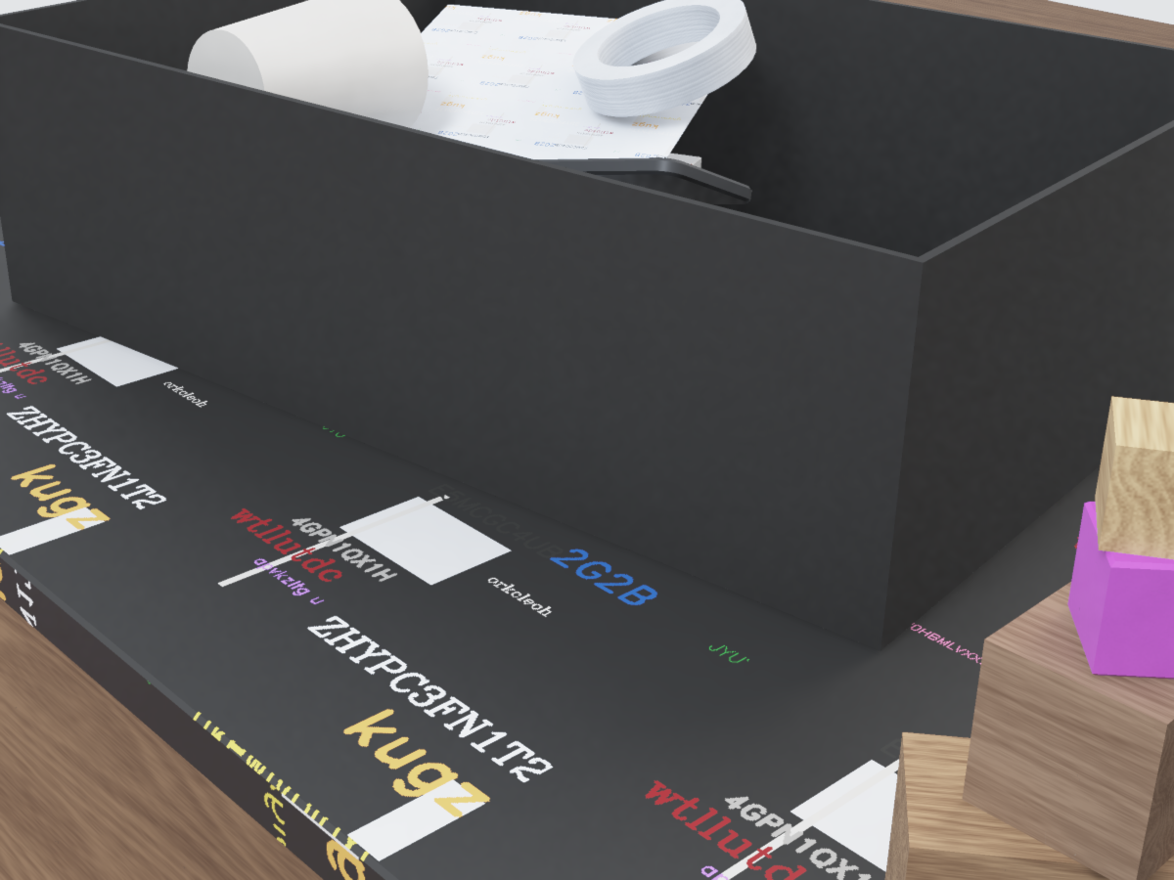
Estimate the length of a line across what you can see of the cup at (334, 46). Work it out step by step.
True size: about 11.2 cm
Endpoints: (238, 22), (428, 70)
Size in pixels = sqrt((428 - 238)^2 + (70 - 22)^2) = 196 px
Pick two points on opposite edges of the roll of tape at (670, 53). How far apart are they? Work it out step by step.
True size: about 10.3 cm
Endpoints: (580, 83), (749, 27)
Size in pixels = sqrt((749 - 580)^2 + (83 - 27)^2) = 178 px
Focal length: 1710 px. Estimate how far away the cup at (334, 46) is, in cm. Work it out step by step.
Depth = focal length * true size / size in pixels = 1710 * 11.2 / 196 = 97.7 cm
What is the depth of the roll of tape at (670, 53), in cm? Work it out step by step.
Depth = focal length * true size / size in pixels = 1710 * 10.3 / 178 = 98.9 cm
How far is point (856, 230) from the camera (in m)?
1.11
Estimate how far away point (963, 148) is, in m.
1.04
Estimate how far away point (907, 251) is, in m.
1.09
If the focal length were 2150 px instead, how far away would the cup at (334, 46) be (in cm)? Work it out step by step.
Depth = focal length * true size / size in pixels = 2150 * 11.2 / 196 = 122.9 cm
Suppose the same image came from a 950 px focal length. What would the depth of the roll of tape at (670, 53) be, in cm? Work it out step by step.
Depth = focal length * true size / size in pixels = 950 * 10.3 / 178 = 55.0 cm
